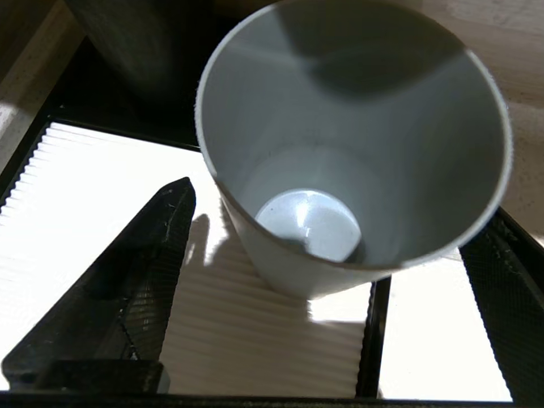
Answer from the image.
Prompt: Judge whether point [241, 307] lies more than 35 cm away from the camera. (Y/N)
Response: N.

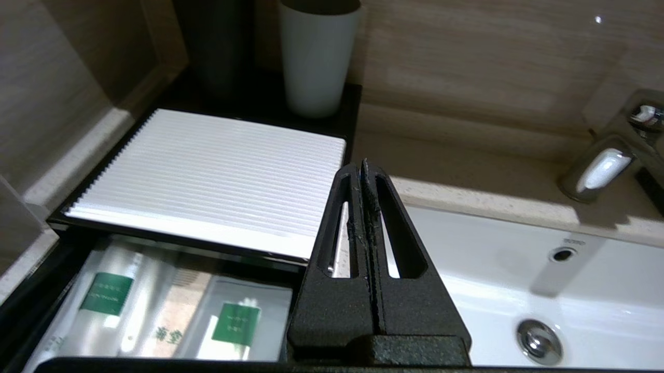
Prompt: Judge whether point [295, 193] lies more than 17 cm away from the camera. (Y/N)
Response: Y.

